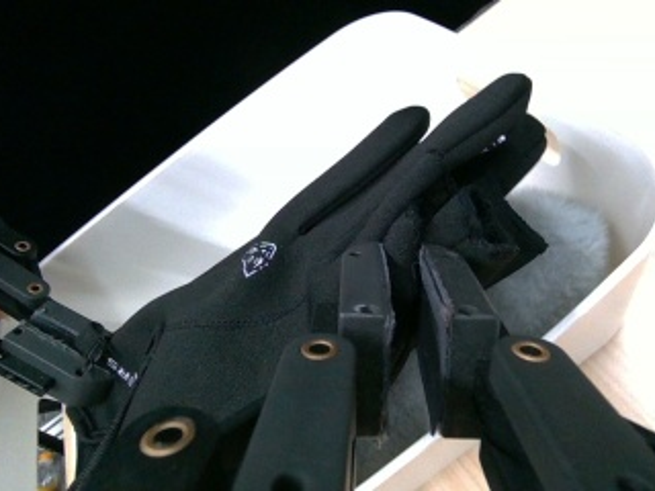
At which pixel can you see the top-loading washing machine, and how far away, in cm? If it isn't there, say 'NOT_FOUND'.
NOT_FOUND
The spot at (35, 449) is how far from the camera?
Around 21.6 centimeters.
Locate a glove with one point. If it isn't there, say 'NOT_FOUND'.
(330, 254)
